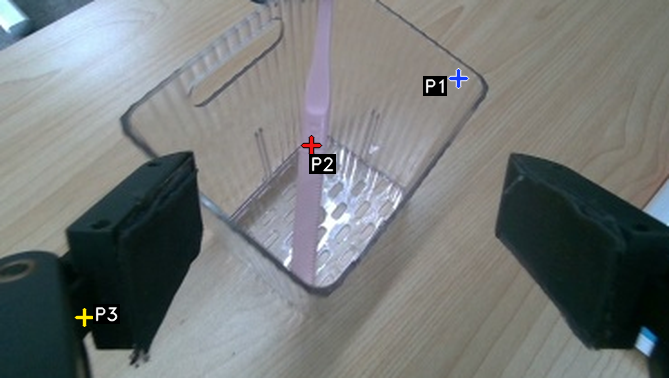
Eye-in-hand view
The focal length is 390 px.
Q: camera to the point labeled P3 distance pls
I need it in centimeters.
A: 6.9cm
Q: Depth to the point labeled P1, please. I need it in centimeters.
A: 16.3cm
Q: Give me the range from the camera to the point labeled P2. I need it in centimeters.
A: 18.1cm
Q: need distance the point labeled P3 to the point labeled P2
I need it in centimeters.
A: 12.5cm
